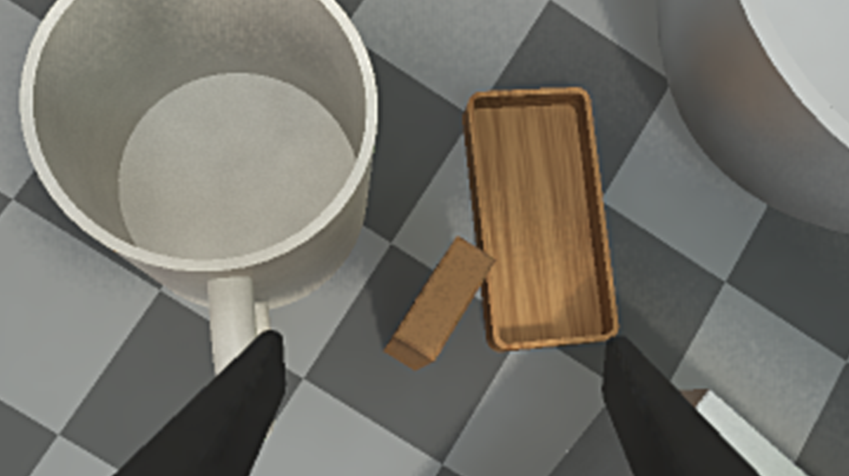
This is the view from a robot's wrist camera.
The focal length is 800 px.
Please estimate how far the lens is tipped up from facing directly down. ~14°
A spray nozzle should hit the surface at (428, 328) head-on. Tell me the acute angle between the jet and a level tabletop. ~90°
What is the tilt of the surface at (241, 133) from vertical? ~90°
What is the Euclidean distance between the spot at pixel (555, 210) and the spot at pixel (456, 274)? ~7.2 centimetres
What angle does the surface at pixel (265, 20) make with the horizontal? ~90°
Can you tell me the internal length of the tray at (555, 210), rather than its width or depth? ~7.7 centimetres
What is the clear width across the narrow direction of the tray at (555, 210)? ~3.6 centimetres
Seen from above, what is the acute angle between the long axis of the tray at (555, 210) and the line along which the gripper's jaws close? ~83°
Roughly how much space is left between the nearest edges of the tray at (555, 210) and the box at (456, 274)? ~0.5 centimetres
